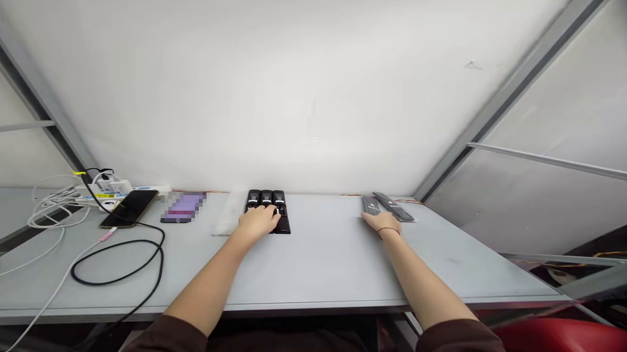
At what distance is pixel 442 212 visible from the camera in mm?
803

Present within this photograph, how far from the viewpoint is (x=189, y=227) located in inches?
15.13

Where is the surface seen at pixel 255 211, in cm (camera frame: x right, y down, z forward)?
(-12.3, 10.1, 35.1)

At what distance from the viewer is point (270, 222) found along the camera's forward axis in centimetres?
35.3

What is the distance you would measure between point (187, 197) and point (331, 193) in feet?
1.645

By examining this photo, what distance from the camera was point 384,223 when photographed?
0.476 metres

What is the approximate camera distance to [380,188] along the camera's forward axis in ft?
2.418

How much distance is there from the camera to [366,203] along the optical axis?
0.631 m

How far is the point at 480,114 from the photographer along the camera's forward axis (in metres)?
0.608

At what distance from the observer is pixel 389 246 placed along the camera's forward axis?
427 mm

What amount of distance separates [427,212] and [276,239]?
51.2 centimetres

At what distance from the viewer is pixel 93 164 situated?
0.378 metres

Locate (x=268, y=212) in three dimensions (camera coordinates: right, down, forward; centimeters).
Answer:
(-10.0, 10.7, 36.6)

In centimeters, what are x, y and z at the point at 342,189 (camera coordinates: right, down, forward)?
(10.0, 6.4, 68.8)

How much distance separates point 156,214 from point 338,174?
593 millimetres
